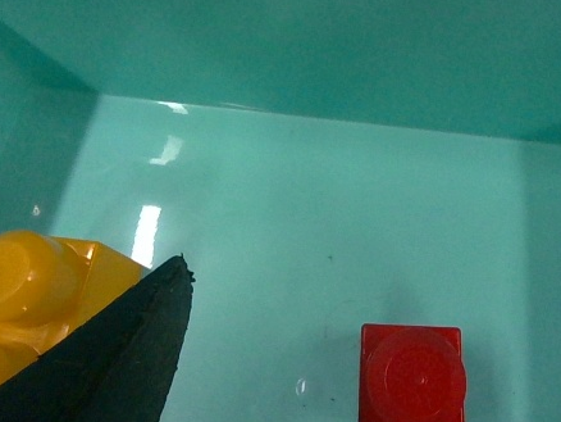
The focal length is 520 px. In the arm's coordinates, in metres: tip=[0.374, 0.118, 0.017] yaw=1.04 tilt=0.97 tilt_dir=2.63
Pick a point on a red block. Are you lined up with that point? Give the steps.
Red block: pixel (413, 372)
Spot straight below the gripper: (390, 320)
Offset right in the image ~ 0.006 m
Offset up in the image ~ -0.014 m
Image right, in the arm's axes = (cos(yaw), sin(yaw)) = (cos(1.04), sin(1.04)) = (0.506, 0.862)
Image up, in the arm's axes = (-sin(yaw), cos(yaw)) = (-0.862, 0.506)
Move = offset right * image right + offset up * image up = 0.006 * (0.506, 0.862) + (-0.014) * (-0.862, 0.506) = (0.015, -0.002) m
New position = tip + move = (0.374, 0.118) + (0.015, -0.002) = (0.389, 0.116) m
Length of the move = sqrt(0.015**2 + (-0.002)**2) = 0.015 m
Lined up (within 0.02 m)? 0.015 < 0.02, so yes
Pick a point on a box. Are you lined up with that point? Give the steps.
Box: pixel (381, 123)
Spot straight below the gripper: (390, 320)
Offset right in the image ~ -0.002 m
Offset up in the image ~ 0.092 m
Image right, in the arm's axes = (cos(yaw), sin(yaw)) = (cos(1.04), sin(1.04)) = (0.506, 0.862)
Image up, in the arm's axes = (-sin(yaw), cos(yaw)) = (-0.862, 0.506)
Move = offset right * image right + offset up * image up = -0.002 * (0.506, 0.862) + 0.092 * (-0.862, 0.506) = (-0.080, 0.045) m
New position = tip + move = (0.374, 0.118) + (-0.080, 0.045) = (0.294, 0.163) m
Length of the move = sqrt((-0.080)**2 + 0.045**2) = 0.092 m
Lined up (within 0.02 m)? 0.092 >= 0.02, so no
